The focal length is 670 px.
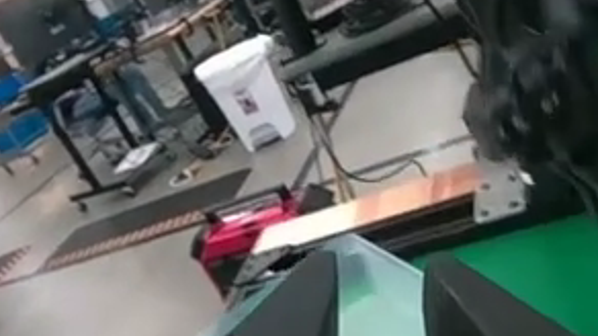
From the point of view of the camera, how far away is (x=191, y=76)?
4.585 metres

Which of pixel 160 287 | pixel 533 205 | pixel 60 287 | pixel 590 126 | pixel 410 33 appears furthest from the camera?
pixel 60 287

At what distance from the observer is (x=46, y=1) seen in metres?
4.255

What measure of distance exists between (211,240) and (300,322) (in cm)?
217.7

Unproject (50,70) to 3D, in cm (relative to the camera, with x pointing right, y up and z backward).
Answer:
(-162.9, 63.9, -439.3)

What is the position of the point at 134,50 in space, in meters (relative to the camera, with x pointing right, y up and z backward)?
(-1.136, 0.815, -4.617)

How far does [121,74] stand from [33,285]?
5.410ft

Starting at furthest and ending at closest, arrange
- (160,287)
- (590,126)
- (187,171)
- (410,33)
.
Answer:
(187,171), (160,287), (410,33), (590,126)

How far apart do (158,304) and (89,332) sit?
0.357 m

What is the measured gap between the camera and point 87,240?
416.0cm

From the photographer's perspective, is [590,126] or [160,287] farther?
[160,287]

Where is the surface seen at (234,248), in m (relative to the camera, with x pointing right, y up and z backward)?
(-0.213, -0.268, -2.216)

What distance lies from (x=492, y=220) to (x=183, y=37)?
4525 millimetres

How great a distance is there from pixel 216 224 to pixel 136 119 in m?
2.879

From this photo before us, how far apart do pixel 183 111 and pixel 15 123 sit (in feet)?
5.480

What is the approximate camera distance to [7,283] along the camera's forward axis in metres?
4.200

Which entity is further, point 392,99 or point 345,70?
point 392,99

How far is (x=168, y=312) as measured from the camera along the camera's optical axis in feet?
9.384

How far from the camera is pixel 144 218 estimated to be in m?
4.053

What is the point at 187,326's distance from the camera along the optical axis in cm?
268.1

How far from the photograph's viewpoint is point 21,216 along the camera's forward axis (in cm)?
538.5

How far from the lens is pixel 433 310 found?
0.310 feet

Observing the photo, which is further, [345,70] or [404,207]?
[345,70]
